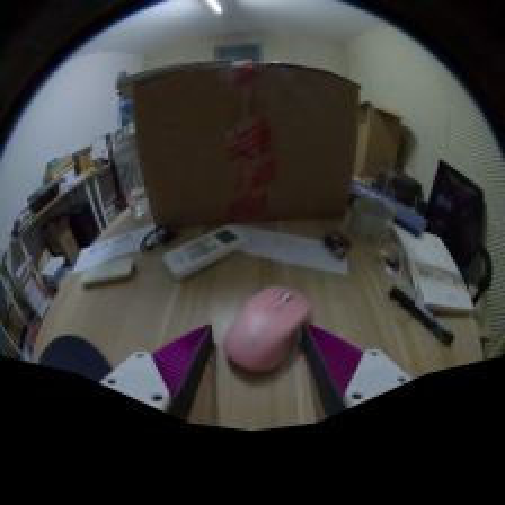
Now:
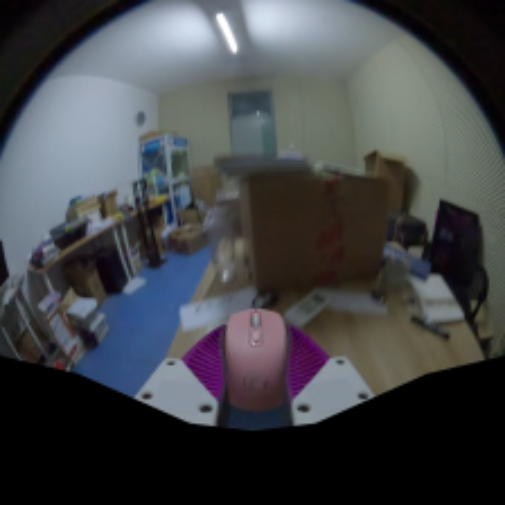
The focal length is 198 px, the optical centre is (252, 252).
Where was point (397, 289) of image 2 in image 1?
[372, 240]
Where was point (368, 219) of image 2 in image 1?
[319, 125]
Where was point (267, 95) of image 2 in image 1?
[256, 48]
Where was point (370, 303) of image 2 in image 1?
[321, 254]
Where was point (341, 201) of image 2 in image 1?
[266, 94]
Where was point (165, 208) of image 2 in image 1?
hidden
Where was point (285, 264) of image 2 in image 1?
[183, 187]
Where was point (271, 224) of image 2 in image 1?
[158, 131]
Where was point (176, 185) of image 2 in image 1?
hidden
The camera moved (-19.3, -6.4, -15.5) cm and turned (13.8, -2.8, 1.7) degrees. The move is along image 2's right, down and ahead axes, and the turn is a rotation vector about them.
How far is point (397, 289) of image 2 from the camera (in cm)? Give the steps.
Match in image 1: (372, 240)
Lens distortion: too large to triangulate
Depth ~ 47.4 cm
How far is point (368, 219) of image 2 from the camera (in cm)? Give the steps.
Match in image 1: (319, 125)
Lens distortion: too large to triangulate
Depth ~ 47.1 cm
